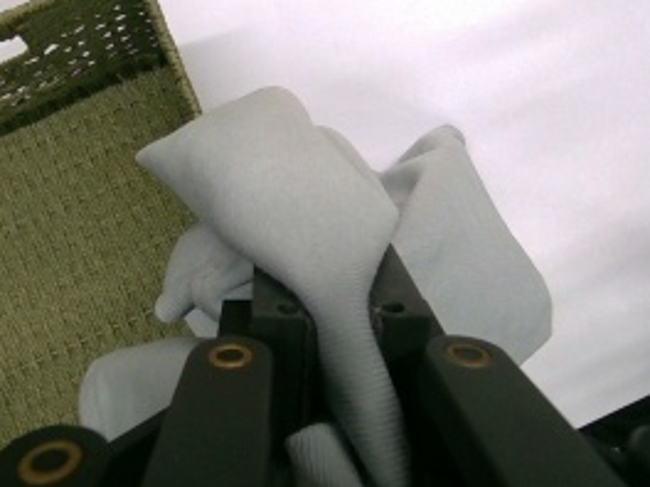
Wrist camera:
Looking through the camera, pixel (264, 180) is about 10 centimeters away.
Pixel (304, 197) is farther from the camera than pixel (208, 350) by 2 centimeters.
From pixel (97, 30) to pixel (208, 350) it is 34 centimeters.
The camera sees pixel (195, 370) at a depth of 7 centimeters.
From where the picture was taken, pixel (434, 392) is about 7 centimeters away.
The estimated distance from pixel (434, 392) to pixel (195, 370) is 3 centimeters.
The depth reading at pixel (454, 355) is 8 centimeters.
